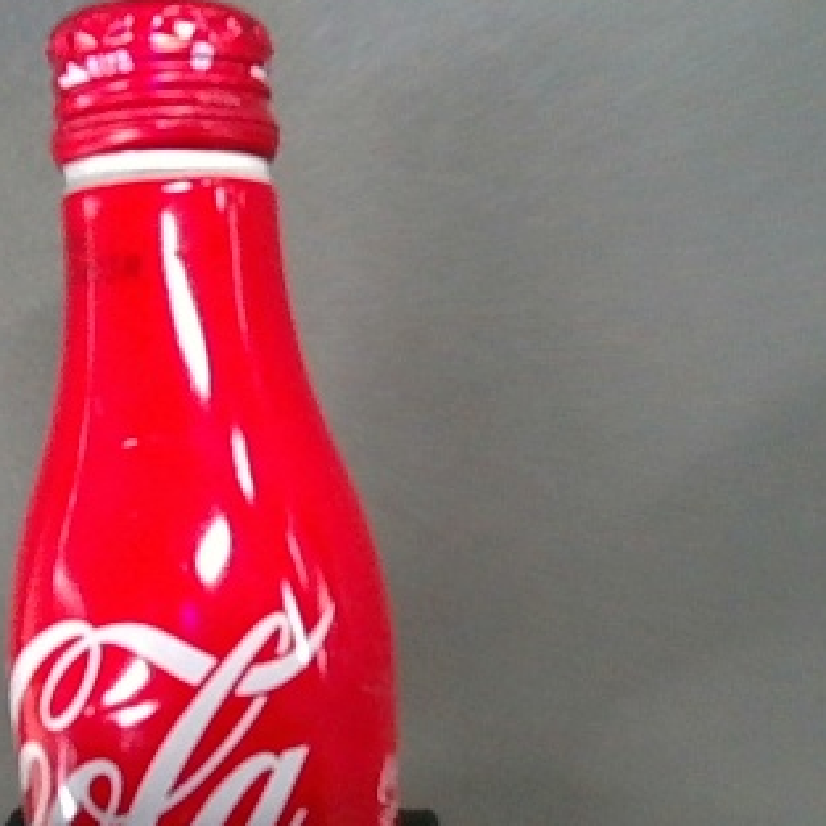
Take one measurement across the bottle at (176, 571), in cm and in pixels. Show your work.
True size ≈ 4.4 cm
Endpoints: (16, 577), (379, 565)
Size in pixels = √((379 − 16)² + (577 − 565)²) = 363 px
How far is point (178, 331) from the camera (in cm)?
11.3
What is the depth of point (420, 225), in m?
0.208
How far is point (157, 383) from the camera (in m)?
0.113
